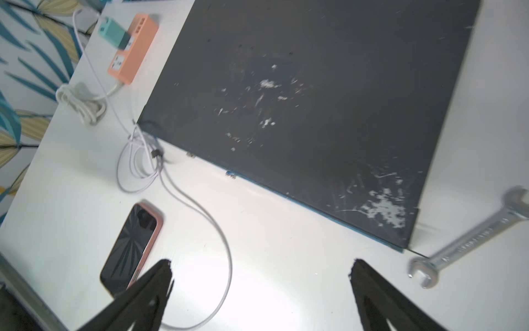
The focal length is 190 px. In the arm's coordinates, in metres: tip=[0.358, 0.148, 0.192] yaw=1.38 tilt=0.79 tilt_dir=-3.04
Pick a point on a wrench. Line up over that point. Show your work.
Wrench: pixel (480, 235)
Spot straight below the gripper: (296, 238)
Offset right in the image ≈ 0.198 m
Offset up in the image ≈ 0.011 m
Image right, in the arm's axes = (cos(yaw), sin(yaw)) = (cos(1.38), sin(1.38)) = (0.190, 0.982)
Image up, in the arm's axes = (-sin(yaw), cos(yaw)) = (-0.982, 0.190)
Move = offset right × image right + offset up × image up = 0.198 × (0.190, 0.982) + 0.011 × (-0.982, 0.190) = (0.027, 0.197) m
Target = tip + move = (0.358, 0.148) + (0.027, 0.197) = (0.385, 0.345) m
Distance to move = √(0.027² + 0.197²) = 0.199 m
Lined up before moving (within 0.02 m)? 0.199 ≥ 0.02, so no
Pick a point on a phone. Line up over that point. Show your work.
Phone: pixel (142, 225)
Spot straight below the gripper: (296, 238)
Offset right in the image ≈ -0.276 m
Offset up in the image ≈ 0.012 m
Image right, in the arm's axes = (cos(yaw), sin(yaw)) = (cos(1.38), sin(1.38)) = (0.190, 0.982)
Image up, in the arm's axes = (-sin(yaw), cos(yaw)) = (-0.982, 0.190)
Move = offset right × image right + offset up × image up = -0.276 × (0.190, 0.982) + 0.012 × (-0.982, 0.190) = (-0.064, -0.269) m
Target = tip + move = (0.358, 0.148) + (-0.064, -0.269) = (0.294, -0.121) m
Distance to move = √((-0.064)² + (-0.269)²) = 0.277 m
Lined up before moving (within 0.02 m)? 0.277 ≥ 0.02, so no
